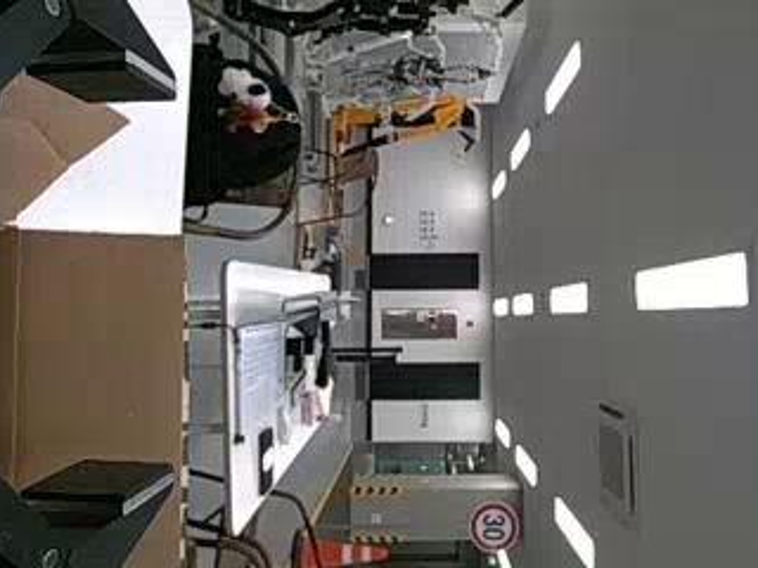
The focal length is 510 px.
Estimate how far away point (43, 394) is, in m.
0.24
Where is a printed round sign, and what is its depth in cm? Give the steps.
Location: (493, 526)
Endpoints: (469, 533), (517, 521)
Size in the image = sqrt((517 - 469)**2 + (533 - 521)**2) = 49 px
Physical size ~ 45.8 cm
Depth = focal length * physical size / size in the image = 510 * 45.8 / 49 = 476.7 cm
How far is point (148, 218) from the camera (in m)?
0.56
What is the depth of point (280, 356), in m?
1.41
